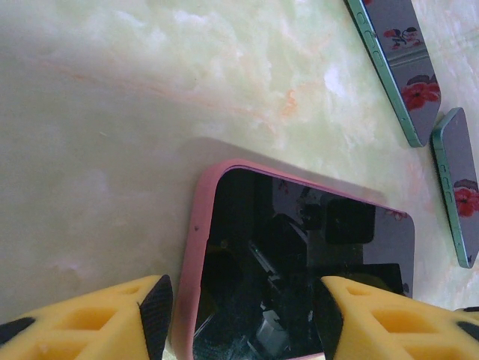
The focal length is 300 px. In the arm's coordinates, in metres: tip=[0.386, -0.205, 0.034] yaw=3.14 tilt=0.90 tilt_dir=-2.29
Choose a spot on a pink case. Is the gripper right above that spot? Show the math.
Pink case: at (197, 247)
Going straight down, the gripper lands at: (227, 268)
Offset right in the picture ≈ -0.011 m
Offset up in the picture ≈ 0.008 m
Picture right, in the arm's axes = (cos(yaw), sin(yaw)) = (cos(3.14), sin(3.14)) = (-1.000, 0.002)
Picture up, in the arm's axes = (-sin(yaw), cos(yaw)) = (-0.002, -1.000)
Move = offset right × picture right + offset up × picture up = -0.011 × (-1.000, 0.002) + 0.008 × (-0.002, -1.000) = (0.011, -0.008) m
Goal = tip + move = (0.386, -0.205) + (0.011, -0.008) = (0.397, -0.213) m
Length of the move = √(0.011² + (-0.008)²) = 0.014 m
Lined up (within 0.02 m)? 0.014 < 0.02, so yes
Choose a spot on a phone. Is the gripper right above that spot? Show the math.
Phone: at (299, 255)
Going straight down, the gripper lands at: (227, 268)
Offset right in the picture ≈ 0.037 m
Offset up in the picture ≈ 0.002 m
Picture right, in the arm's axes = (cos(yaw), sin(yaw)) = (cos(3.14), sin(3.14)) = (-1.000, 0.002)
Picture up, in the arm's axes = (-sin(yaw), cos(yaw)) = (-0.002, -1.000)
Move = offset right × picture right + offset up × picture up = 0.037 × (-1.000, 0.002) + 0.002 × (-0.002, -1.000) = (-0.037, -0.002) m
Goal = tip + move = (0.386, -0.205) + (-0.037, -0.002) = (0.349, -0.207) m
Length of the move = √((-0.037)² + (-0.002)²) = 0.037 m
Lined up (within 0.02 m)? 0.037 ≥ 0.02, so no
